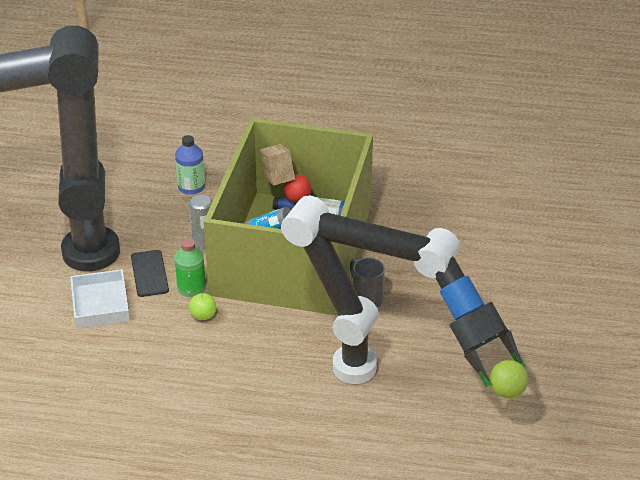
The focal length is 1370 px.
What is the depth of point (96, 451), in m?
2.792
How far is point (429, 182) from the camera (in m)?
3.466
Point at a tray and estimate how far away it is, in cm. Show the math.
Pixel: (99, 298)
Endpoints: (73, 302), (125, 295)
Size in the image = √((125 − 73)² + (302 − 295)²) = 52 px
True size ≈ 11.9 cm
Depth = focal length × true size / size in the image = 1370 × 11.9 / 52 = 313.5 cm
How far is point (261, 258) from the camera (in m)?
3.035
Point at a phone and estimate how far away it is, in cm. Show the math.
Pixel: (149, 273)
Endpoints: (134, 276), (164, 270)
Size in the image = √((164 − 134)² + (276 − 270)²) = 31 px
True size ≈ 7.1 cm
Depth = focal length × true size / size in the image = 1370 × 7.1 / 31 = 313.8 cm
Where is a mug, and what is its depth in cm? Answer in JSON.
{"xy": [368, 279], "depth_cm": 305.3}
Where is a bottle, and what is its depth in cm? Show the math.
Pixel: (190, 269)
Endpoints: (175, 268), (203, 266)
Size in the image = √((203 − 175)² + (268 − 266)²) = 28 px
True size ≈ 6.3 cm
Depth = focal length × true size / size in the image = 1370 × 6.3 / 28 = 308.2 cm
